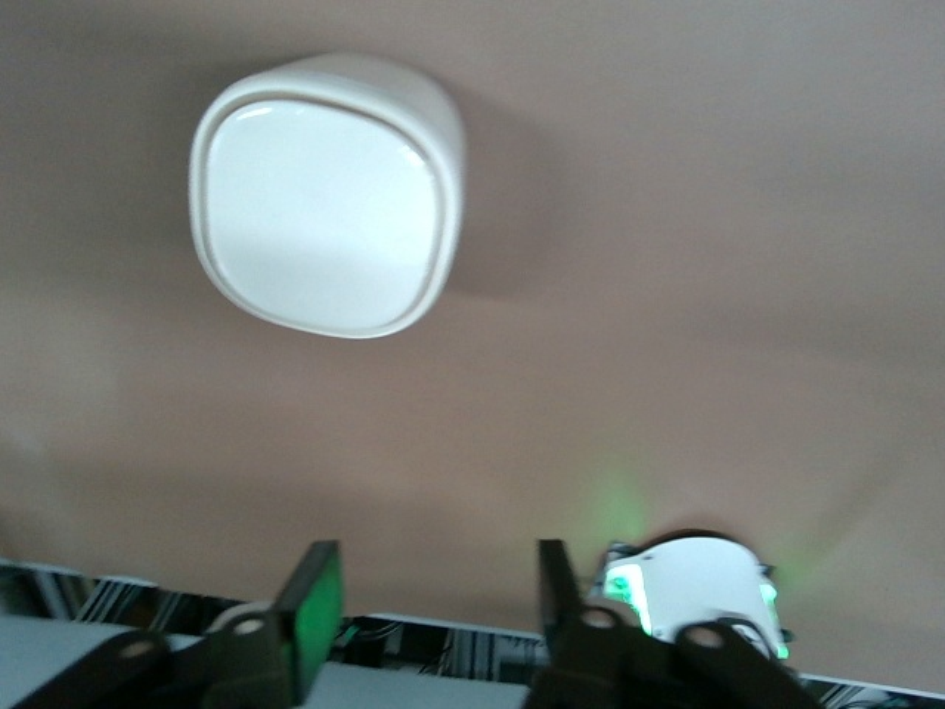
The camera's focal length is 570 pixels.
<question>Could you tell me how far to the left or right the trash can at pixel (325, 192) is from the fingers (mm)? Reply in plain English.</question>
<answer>64 mm to the left.</answer>
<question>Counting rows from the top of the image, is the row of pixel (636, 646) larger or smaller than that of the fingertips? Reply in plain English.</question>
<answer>The row number is larger for pixel (636, 646).</answer>
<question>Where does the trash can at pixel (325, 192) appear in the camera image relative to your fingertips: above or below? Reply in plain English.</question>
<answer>The trash can at pixel (325, 192) appears above the fingertips in the camera image.</answer>
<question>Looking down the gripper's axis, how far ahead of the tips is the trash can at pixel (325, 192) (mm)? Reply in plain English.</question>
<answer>131 mm forward.</answer>
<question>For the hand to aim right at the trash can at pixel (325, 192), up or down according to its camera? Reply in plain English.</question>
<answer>Go up.</answer>
